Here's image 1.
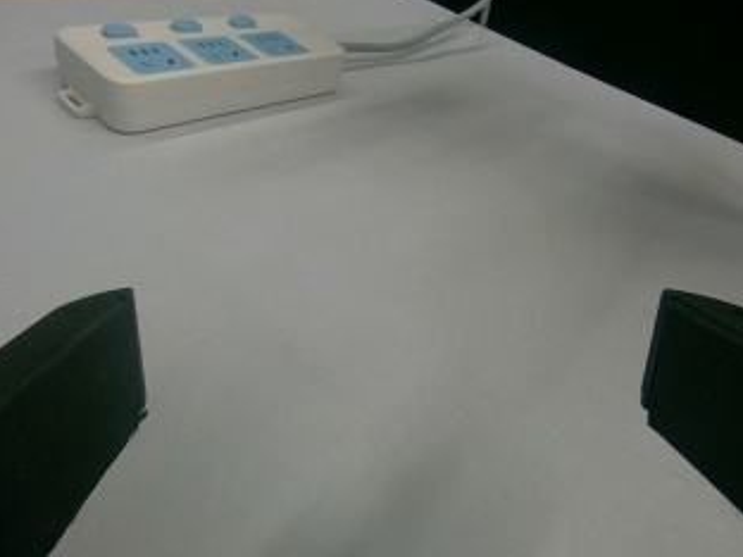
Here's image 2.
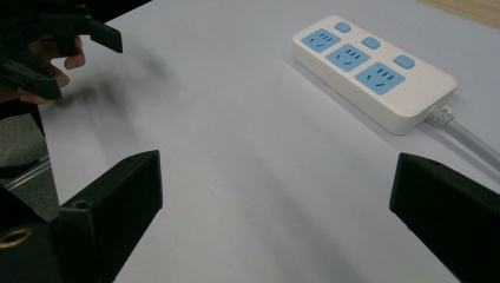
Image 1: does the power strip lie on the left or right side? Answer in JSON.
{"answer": "left"}
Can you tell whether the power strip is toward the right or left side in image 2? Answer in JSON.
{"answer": "right"}
